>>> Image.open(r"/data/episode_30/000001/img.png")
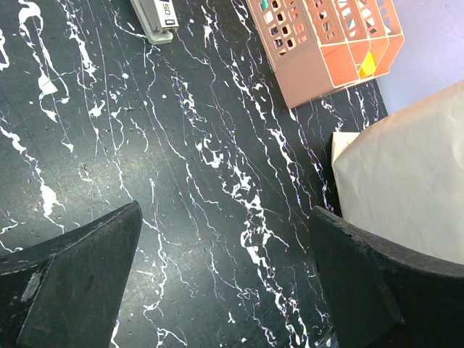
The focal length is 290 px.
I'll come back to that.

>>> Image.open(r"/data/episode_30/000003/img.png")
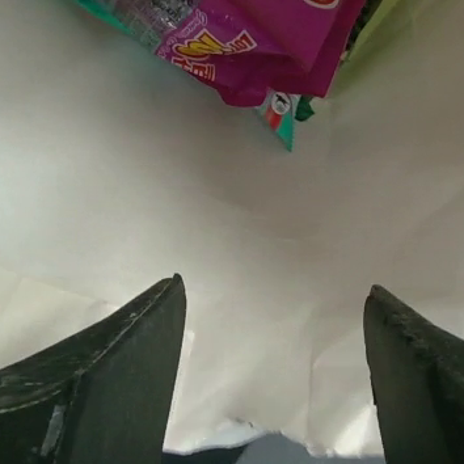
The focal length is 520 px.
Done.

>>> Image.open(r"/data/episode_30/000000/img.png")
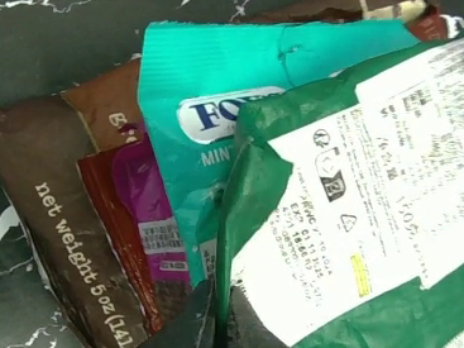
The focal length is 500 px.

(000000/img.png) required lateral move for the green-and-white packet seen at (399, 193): right
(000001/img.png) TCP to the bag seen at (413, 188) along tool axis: 14.7 cm
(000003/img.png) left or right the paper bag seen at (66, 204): left
